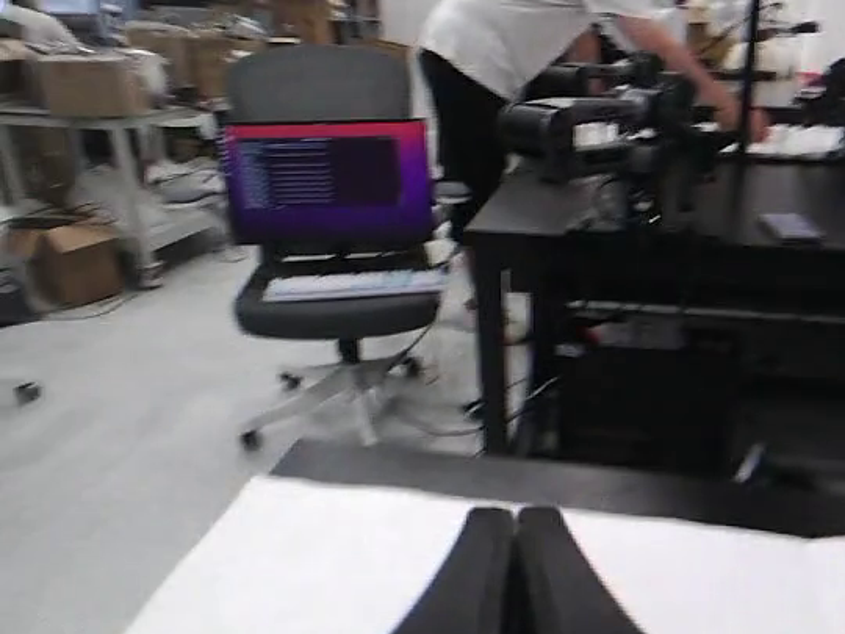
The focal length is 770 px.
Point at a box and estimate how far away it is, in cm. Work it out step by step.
Pixel: (82, 85)
Edge pixels: (93, 55), (93, 116)
Size in pixels = 116 - 55 = 61 px
Real size ≈ 19.9 cm
Depth = focal length × real size / size in pixels = 770 × 19.9 / 61 = 251.2 cm
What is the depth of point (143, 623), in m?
0.455
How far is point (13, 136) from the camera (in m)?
3.052
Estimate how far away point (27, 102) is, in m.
2.902
